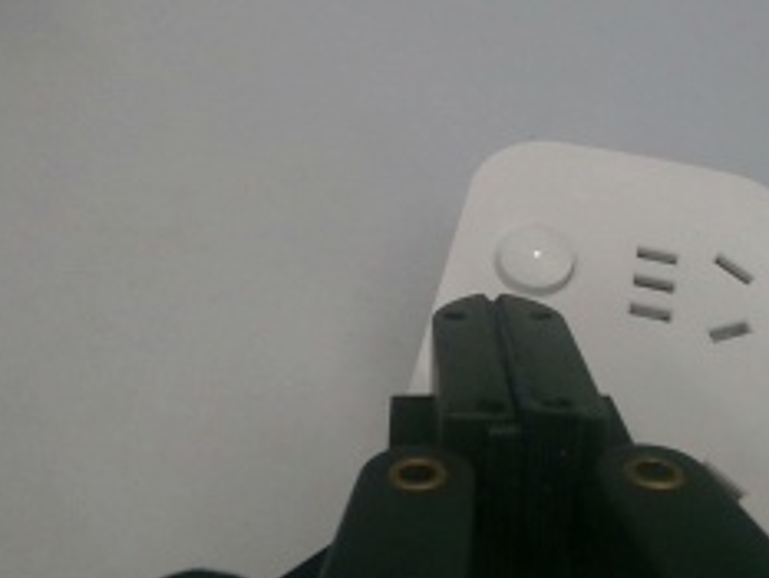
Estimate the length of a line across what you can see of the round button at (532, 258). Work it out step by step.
Actual span ≈ 1.5 cm
Opposite edges: (500, 242), (570, 278)
Span in pixels = sqrt((570 - 500)^2 + (278 - 242)^2) = 79 px
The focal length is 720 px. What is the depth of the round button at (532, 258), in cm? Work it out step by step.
Depth = focal length * actual span / span in pixels = 720 * 1.5 / 79 = 13.7 cm
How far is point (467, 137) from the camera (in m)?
0.197
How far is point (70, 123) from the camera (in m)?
0.201
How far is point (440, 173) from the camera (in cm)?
19.1
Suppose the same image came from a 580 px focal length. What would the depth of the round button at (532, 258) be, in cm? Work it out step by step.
Depth = focal length * actual span / span in pixels = 580 * 1.5 / 79 = 11.0 cm
